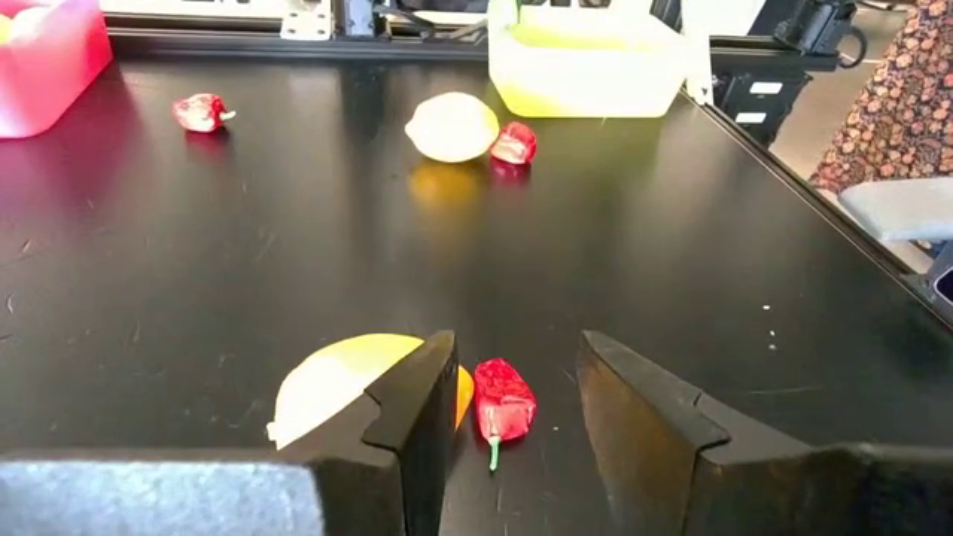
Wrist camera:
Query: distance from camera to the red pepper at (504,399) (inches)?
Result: ~8.4in
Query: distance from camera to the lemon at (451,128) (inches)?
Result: ~14.4in
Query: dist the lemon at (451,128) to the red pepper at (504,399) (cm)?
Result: ~22.7cm
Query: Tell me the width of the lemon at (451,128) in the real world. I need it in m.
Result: ~0.060m
